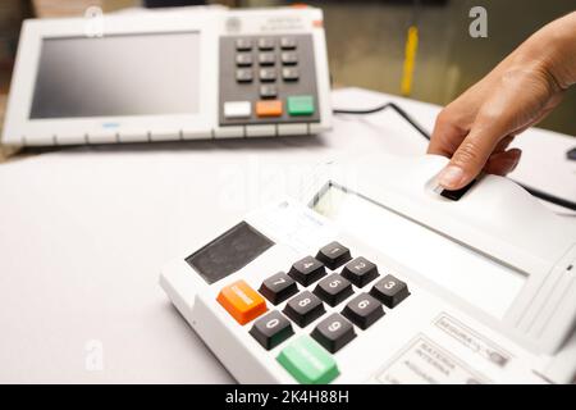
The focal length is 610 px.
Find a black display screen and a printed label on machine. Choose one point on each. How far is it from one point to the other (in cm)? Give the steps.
Black display screen: pixel (118, 76), depth ≈ 70.7 cm
Printed label on machine: pixel (428, 367), depth ≈ 38.4 cm
Gap in the image plane ≈ 38.1 cm
Depth gap = 70.7 - 38.4 = 32.3 cm
Straight-line distance = √(gap in the image plane² + depth gap²) = √(38.1² + 32.3²) = 49.9 cm
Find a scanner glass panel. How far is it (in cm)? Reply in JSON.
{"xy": [425, 251], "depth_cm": 44.8}
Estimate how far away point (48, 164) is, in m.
0.67
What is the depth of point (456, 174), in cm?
48.3
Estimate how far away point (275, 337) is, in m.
0.40
